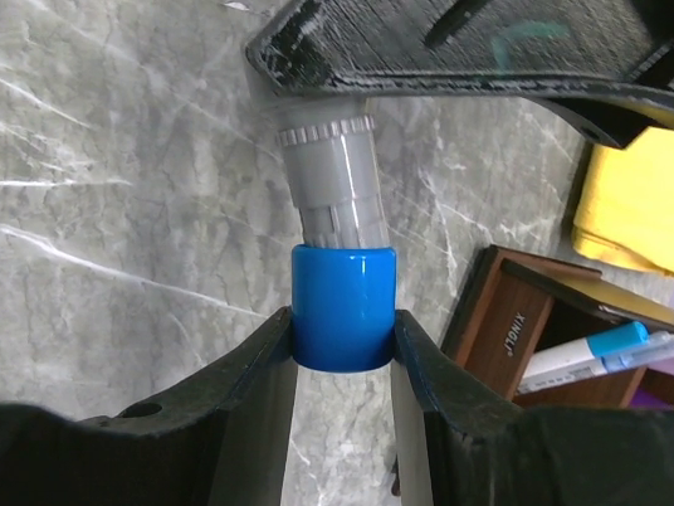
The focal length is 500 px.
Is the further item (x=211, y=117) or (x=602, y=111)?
(x=211, y=117)

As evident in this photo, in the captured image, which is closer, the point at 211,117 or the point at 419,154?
the point at 211,117

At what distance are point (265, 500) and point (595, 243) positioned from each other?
1.105ft

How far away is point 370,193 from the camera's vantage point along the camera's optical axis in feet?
0.399

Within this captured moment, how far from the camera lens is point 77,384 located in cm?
22.6

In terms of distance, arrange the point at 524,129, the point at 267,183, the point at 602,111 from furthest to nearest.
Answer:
the point at 524,129, the point at 267,183, the point at 602,111

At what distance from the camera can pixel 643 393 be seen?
30.6 cm

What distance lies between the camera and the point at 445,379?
0.289ft

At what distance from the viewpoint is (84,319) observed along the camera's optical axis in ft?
0.715

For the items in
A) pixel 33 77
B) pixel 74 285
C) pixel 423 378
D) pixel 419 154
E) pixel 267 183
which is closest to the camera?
pixel 423 378

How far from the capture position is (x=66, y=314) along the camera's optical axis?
213 mm

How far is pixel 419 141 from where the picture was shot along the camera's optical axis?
0.276 meters

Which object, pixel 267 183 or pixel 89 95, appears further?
pixel 267 183

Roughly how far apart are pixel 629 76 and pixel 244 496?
11.2cm

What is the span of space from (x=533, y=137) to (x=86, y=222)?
10.60 inches

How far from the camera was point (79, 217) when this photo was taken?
20.3cm

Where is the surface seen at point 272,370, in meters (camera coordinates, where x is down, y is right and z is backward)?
(0.022, -0.012, -0.095)

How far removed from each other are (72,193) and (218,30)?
88 mm

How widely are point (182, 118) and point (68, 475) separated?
0.192m

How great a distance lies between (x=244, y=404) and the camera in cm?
7.8

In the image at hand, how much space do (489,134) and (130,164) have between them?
20.7 cm

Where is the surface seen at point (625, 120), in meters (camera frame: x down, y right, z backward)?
(-0.042, 0.092, -0.153)

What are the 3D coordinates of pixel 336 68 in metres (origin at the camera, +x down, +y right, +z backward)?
(-0.037, 0.000, -0.099)
